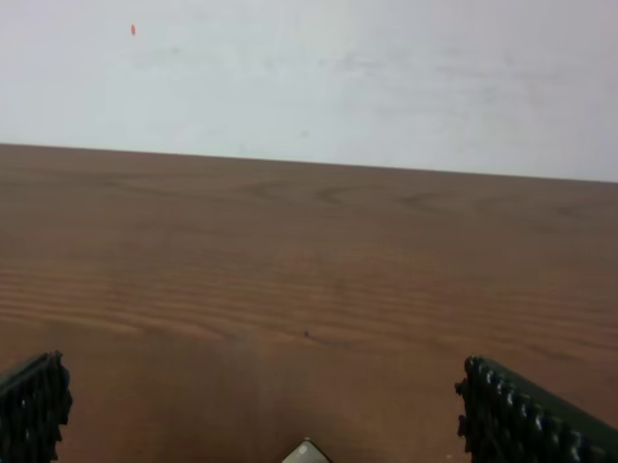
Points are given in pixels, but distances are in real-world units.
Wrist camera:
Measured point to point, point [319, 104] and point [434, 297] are 31.3 centimeters apart.
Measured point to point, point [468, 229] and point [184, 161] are 37.6 centimeters apart.
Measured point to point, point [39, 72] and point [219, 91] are 24.6 centimeters apart.
